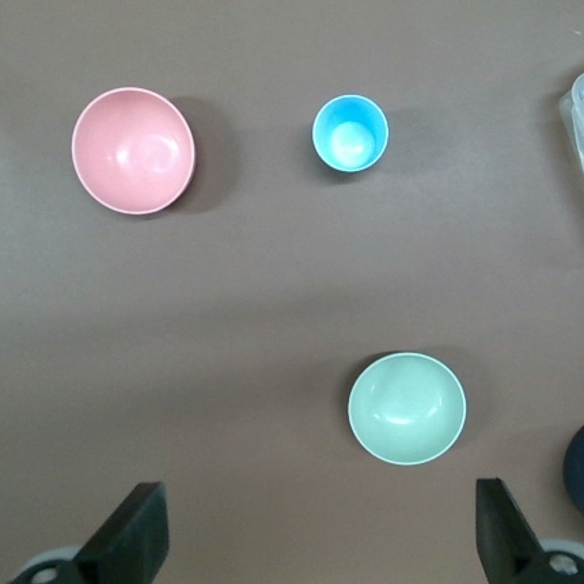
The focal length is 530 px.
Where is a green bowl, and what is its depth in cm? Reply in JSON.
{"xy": [408, 408], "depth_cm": 65.5}
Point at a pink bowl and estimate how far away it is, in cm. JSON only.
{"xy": [132, 151], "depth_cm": 60.4}
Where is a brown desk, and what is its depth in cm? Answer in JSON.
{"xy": [329, 280], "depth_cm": 63.9}
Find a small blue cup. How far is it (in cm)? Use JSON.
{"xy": [351, 133], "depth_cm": 60.7}
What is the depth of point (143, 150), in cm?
60.5
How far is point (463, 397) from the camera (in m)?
0.610
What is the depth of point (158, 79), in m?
0.608
